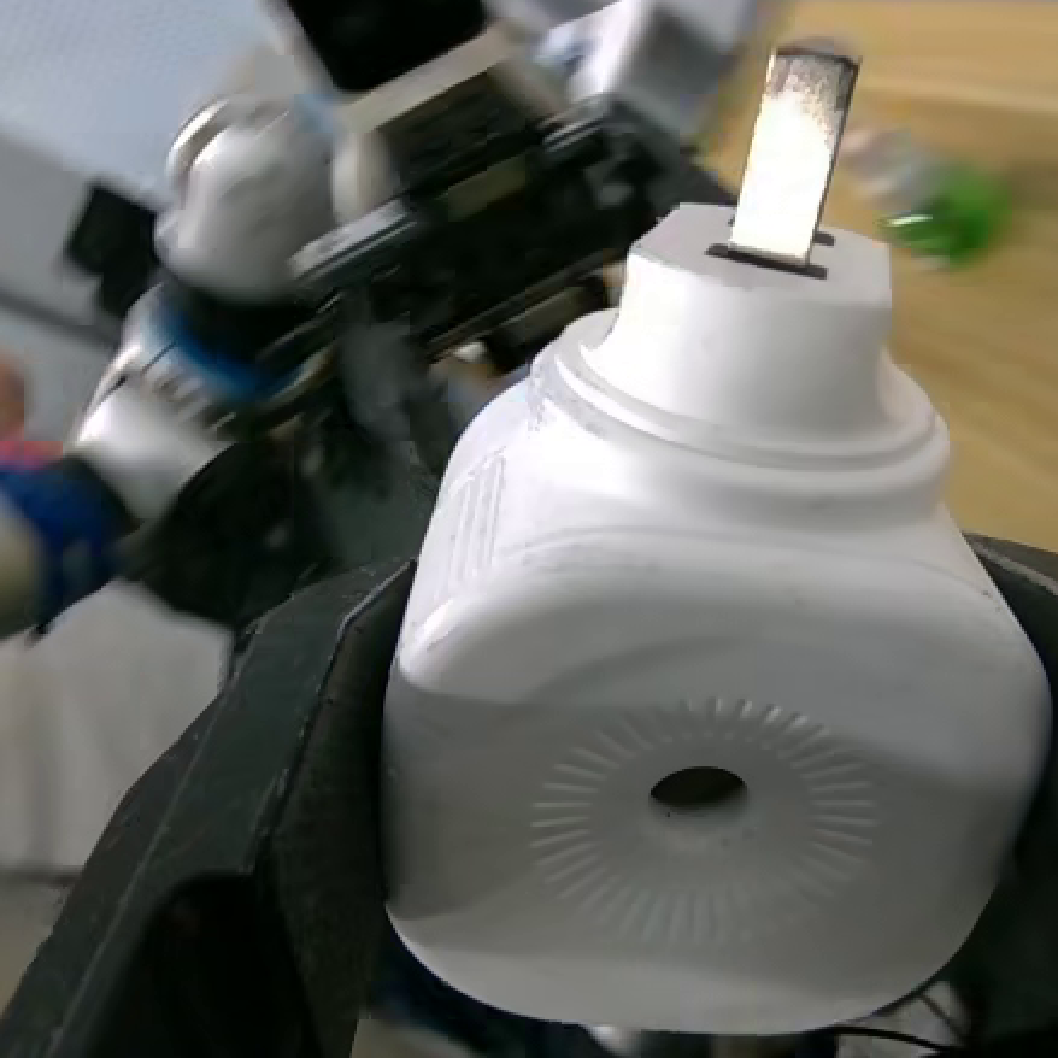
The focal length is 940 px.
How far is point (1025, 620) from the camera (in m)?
0.082
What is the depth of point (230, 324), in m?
0.302
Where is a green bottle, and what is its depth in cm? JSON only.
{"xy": [943, 208], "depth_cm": 39.4}
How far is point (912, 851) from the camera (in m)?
0.081
